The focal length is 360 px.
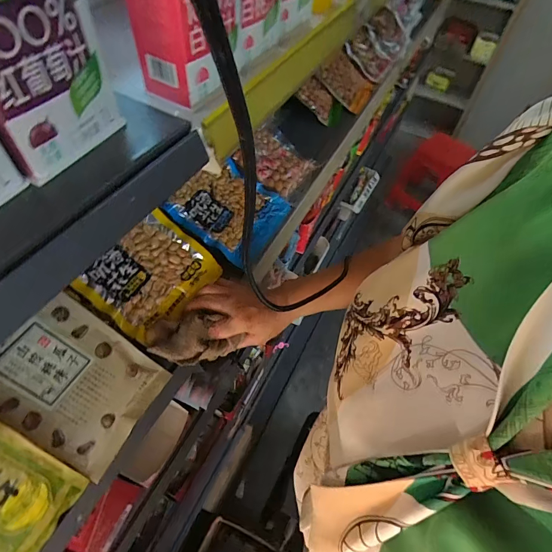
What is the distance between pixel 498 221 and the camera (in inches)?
8.53

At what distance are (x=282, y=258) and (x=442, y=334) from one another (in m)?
0.554

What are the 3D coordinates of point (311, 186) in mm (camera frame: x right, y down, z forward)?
(66, -166, 658)

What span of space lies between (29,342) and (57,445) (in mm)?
110

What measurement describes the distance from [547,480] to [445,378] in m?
0.067

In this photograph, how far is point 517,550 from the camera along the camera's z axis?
6.40 inches

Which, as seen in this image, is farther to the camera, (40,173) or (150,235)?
(150,235)

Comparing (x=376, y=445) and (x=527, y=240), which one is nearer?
(x=527, y=240)

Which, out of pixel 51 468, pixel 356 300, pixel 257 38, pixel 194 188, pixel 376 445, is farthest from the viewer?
pixel 194 188

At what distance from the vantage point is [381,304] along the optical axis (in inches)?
10.80

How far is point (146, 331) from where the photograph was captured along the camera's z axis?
445 mm

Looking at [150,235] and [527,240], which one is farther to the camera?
[150,235]

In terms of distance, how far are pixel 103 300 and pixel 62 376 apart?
0.328 ft

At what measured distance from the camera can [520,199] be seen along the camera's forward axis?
0.689ft

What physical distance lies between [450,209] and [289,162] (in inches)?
16.67

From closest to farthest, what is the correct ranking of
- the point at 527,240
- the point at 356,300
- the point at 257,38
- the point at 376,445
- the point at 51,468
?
the point at 527,240 < the point at 376,445 < the point at 356,300 < the point at 51,468 < the point at 257,38

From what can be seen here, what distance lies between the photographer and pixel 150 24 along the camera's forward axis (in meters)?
0.308

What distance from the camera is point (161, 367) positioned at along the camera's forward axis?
17.42 inches

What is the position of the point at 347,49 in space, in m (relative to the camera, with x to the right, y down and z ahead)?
(0.186, -0.592, 0.930)

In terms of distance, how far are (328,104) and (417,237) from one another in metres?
0.611

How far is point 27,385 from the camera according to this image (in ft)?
1.190

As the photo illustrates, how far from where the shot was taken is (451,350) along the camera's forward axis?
0.220m

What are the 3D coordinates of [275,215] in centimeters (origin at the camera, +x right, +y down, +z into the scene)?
(-0.1, -10.5, 61.6)
